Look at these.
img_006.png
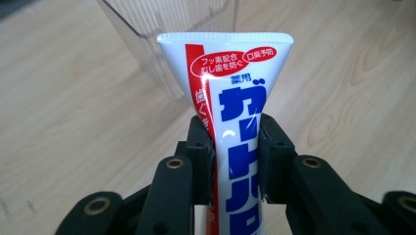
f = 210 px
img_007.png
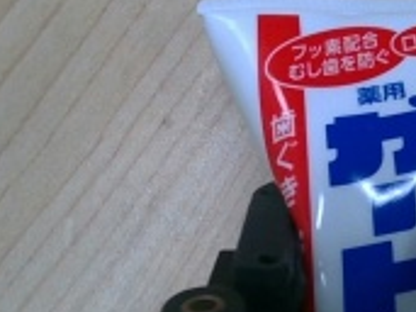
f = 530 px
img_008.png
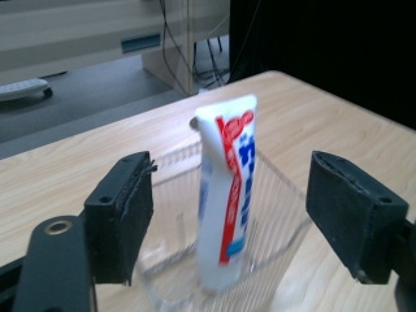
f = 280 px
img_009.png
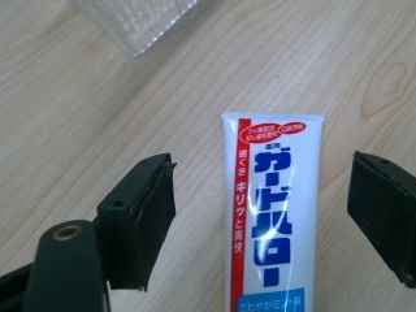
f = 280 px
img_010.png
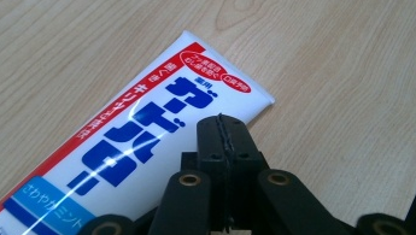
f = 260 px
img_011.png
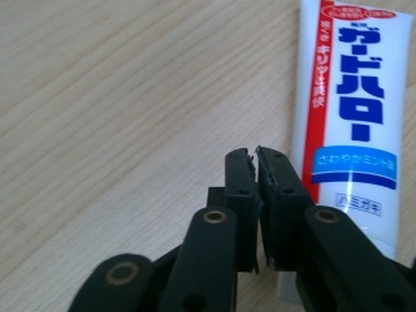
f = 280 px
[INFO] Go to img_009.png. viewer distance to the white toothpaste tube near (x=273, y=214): 14 centimeters
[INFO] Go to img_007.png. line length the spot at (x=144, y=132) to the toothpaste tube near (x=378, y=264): 7 centimeters
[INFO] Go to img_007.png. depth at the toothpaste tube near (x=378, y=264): 8 centimeters
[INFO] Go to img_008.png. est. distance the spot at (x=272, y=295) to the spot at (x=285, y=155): 19 centimeters
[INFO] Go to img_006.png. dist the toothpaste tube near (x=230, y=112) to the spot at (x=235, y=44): 3 centimeters
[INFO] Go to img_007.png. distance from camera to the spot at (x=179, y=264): 12 centimeters
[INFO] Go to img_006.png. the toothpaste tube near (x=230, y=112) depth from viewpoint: 9 centimeters
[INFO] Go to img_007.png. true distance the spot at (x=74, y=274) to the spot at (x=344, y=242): 7 centimeters
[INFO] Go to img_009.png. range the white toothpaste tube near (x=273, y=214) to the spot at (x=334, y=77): 10 centimeters
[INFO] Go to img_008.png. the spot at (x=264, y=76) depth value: 58 centimeters
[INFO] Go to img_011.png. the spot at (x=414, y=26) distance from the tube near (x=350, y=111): 8 centimeters
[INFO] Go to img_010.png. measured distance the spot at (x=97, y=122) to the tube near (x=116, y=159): 2 centimeters
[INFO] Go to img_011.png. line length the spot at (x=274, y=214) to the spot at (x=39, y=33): 18 centimeters
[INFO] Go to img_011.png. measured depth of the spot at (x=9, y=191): 15 centimeters
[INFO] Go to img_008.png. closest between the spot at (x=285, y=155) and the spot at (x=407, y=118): the spot at (x=285, y=155)
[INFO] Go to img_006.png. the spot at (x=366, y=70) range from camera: 26 centimeters
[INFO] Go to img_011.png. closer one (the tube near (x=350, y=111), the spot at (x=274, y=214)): the spot at (x=274, y=214)
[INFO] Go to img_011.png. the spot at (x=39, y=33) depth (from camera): 18 centimeters
